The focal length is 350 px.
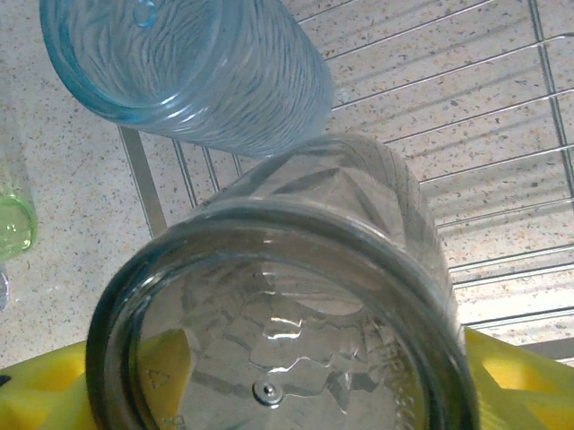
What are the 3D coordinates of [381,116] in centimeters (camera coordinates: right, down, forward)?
(6.5, -6.7, 24.0)

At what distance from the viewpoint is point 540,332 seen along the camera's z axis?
0.773ft

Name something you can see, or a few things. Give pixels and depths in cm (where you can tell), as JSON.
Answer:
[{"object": "smoky grey cup", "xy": [296, 296]}, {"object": "pale blue cup", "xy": [206, 72], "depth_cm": 9.8}]

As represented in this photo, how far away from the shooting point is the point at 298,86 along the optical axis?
153 mm

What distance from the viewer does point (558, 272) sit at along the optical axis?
228 millimetres

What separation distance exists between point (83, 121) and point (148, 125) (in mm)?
235

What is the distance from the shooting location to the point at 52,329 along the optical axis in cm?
33.5

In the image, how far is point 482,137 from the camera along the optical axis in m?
0.23

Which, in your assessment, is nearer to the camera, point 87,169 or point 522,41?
point 522,41

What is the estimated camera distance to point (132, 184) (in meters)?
0.29

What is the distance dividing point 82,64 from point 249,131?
2.46 inches

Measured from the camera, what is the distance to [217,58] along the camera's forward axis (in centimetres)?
9.7

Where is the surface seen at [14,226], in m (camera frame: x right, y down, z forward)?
(-0.235, 0.010, 0.298)

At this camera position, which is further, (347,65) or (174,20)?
(347,65)

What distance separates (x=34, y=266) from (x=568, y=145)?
0.44m

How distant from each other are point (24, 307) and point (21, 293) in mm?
15

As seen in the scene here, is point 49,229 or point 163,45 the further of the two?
point 49,229

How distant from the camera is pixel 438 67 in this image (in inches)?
8.97
